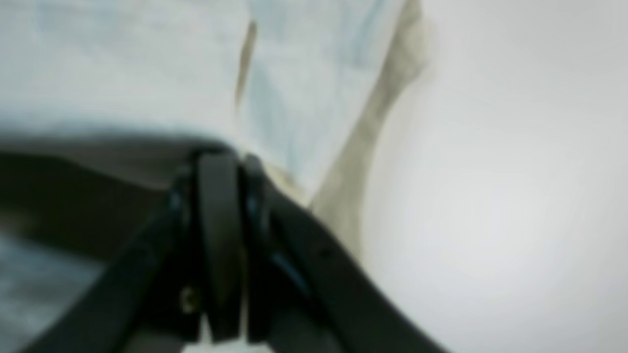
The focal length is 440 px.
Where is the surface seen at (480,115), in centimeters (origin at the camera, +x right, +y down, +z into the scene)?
(6.9, -2.5, 20.9)

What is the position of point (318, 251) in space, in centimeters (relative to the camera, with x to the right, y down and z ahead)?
(0.1, 1.4, 8.5)

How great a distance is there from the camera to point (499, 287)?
0.19 meters

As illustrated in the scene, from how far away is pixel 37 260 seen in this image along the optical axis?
5.75 inches

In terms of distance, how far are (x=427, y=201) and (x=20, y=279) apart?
0.530ft

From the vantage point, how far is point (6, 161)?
0.493 ft

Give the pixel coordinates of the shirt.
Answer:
[0, 49]

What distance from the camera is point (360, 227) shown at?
0.602ft

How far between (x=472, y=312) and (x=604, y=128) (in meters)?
0.10

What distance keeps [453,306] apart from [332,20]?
0.405 ft

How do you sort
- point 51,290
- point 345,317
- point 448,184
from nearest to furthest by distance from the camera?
point 345,317, point 51,290, point 448,184

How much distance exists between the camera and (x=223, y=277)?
0.09 metres

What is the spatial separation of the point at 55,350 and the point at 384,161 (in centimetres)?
15.6

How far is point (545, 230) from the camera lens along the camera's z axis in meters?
0.20

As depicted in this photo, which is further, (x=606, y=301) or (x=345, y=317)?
(x=606, y=301)

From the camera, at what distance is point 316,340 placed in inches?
2.85

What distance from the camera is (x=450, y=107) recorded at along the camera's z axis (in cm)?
20.7

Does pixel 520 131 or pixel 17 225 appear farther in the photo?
pixel 520 131
